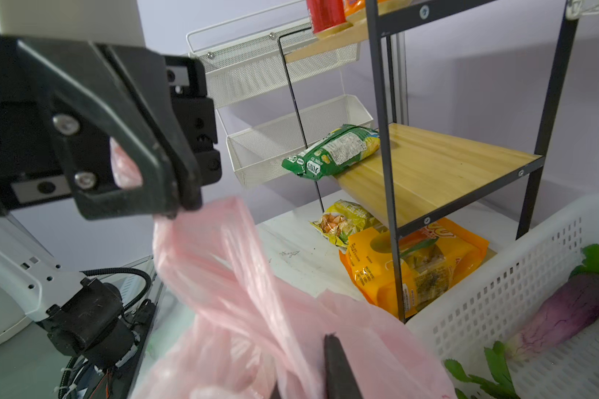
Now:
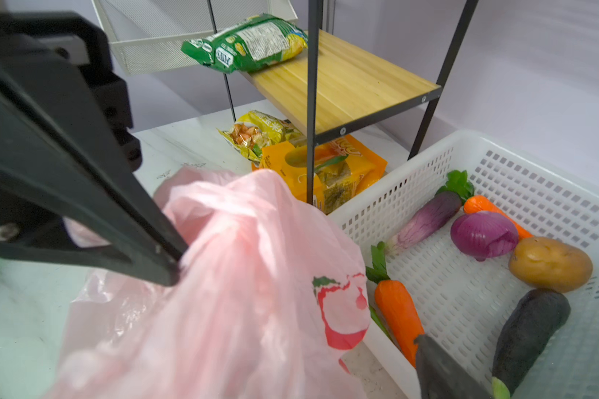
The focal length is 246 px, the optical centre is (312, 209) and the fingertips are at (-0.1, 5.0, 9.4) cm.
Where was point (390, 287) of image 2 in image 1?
out of view
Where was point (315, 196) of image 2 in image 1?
[405, 285]
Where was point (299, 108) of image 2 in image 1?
[379, 202]
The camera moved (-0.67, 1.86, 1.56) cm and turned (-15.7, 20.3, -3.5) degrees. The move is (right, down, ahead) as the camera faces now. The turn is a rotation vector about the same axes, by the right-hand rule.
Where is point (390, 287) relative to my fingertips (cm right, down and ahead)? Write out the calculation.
In image 1: out of view, so can't triangulate
Depth by eye ≈ 28.7 cm
Right of the camera ≈ 9.2 cm
Down from the camera ≈ 8.5 cm
Offset = (right, down, depth) − fingertips = (9.2, 8.5, 28.7) − (-0.1, 5.0, 9.4) = (9.3, 3.5, 19.3) cm
Would the fingertips close on that exact spot? no
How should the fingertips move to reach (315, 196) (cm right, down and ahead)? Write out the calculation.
In image 1: (405, 285)
Lens distortion: small, but non-square pixels can throw off triangulation
Depth by eye ≈ 33.8 cm
Right of the camera = (x − centre x) × depth / focal length = (315 − 312) × 33.8 / 246 = 0.4 cm
Down from the camera = (y − centre y) × depth / focal length = (196 − 209) × 33.8 / 246 = -1.8 cm
Offset = (right, down, depth) − fingertips = (0.4, -1.8, 33.8) − (-0.1, 5.0, 9.4) = (0.5, -6.8, 24.4) cm
Would the fingertips close on that exact spot? no
